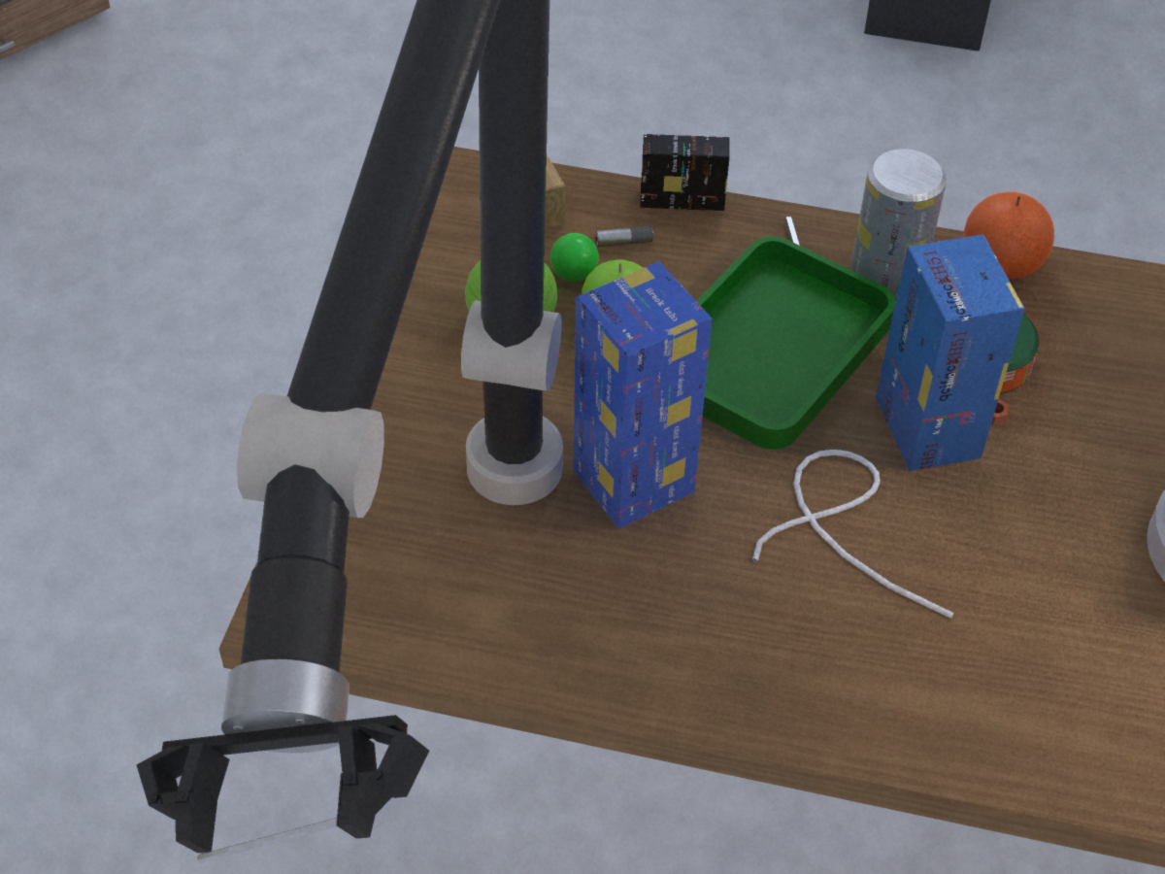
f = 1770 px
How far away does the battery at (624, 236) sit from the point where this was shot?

About 159 centimeters.

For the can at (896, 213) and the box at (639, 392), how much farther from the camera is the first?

About 20 centimeters.

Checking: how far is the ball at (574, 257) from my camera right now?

About 154 centimeters.

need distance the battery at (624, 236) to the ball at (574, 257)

About 7 centimeters.

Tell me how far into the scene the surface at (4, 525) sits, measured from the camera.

About 231 centimeters.

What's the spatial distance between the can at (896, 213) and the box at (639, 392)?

About 34 centimeters.

